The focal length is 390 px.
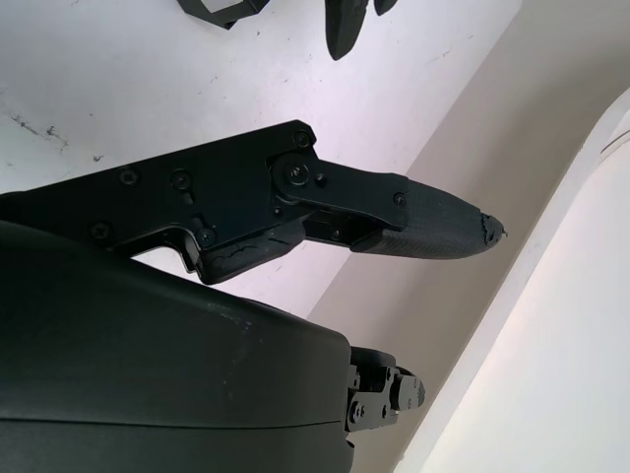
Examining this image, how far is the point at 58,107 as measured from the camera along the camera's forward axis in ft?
0.654

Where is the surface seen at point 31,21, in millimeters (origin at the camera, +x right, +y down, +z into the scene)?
(-132, -98, 174)

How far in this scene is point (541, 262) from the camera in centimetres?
93.3

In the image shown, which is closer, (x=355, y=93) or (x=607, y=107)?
(x=355, y=93)

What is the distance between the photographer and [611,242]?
3.089ft

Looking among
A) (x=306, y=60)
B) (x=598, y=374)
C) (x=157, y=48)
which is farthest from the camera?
(x=598, y=374)

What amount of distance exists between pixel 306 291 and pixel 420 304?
353 mm

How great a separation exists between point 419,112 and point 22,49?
0.622 m

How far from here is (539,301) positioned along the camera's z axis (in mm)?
926

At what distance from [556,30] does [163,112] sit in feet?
3.402

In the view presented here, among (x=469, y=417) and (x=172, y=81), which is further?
(x=469, y=417)

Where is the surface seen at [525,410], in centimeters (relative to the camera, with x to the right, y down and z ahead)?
(47.6, 40.7, 90.3)

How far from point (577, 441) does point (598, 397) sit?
0.111m

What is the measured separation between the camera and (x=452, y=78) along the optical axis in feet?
2.465

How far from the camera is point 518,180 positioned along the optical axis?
1.004 m

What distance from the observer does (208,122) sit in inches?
11.32

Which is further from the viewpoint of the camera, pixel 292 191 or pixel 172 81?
pixel 172 81

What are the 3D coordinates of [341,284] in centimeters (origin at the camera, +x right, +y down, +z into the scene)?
(3.7, 9.6, 80.0)

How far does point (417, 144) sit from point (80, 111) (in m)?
0.673

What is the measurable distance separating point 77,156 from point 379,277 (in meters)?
0.690

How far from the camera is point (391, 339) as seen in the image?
2.914 feet

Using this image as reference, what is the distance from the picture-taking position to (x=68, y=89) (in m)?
0.199

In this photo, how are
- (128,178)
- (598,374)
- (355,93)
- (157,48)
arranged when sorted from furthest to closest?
1. (598,374)
2. (355,93)
3. (157,48)
4. (128,178)
